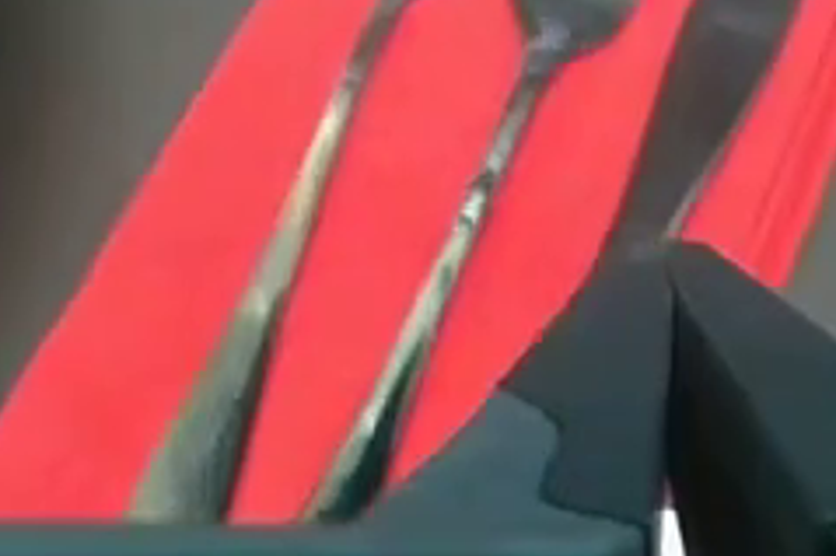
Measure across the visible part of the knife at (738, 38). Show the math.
Real size ~ 2.0 cm
Endpoints: (686, 12), (774, 56)
Size in pixels = sqrt((774 - 686)**2 + (56 - 12)**2) = 98 px
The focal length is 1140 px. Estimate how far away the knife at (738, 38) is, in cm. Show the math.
Depth = focal length * real size / size in pixels = 1140 * 2.0 / 98 = 23.3 cm
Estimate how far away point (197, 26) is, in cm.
23.3
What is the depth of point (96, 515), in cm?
19.2
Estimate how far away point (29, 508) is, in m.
0.19
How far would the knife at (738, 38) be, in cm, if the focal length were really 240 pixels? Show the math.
Depth = focal length * real size / size in pixels = 240 * 2.0 / 98 = 4.9 cm
